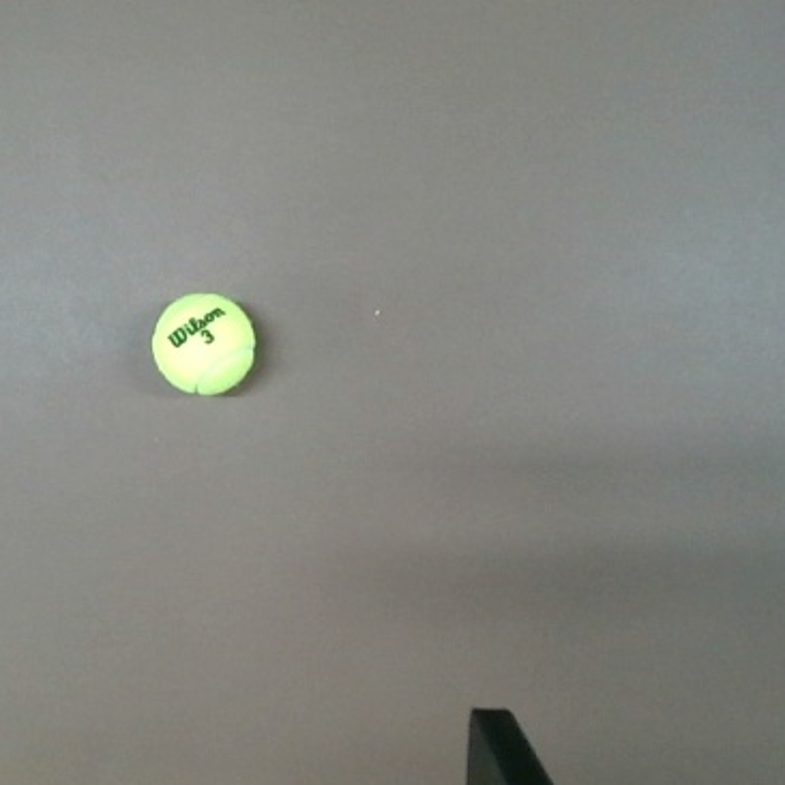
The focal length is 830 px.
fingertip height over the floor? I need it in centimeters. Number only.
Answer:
44.3
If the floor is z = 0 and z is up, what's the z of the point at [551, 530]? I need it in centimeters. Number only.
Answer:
0.0
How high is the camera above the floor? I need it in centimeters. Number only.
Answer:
60.0
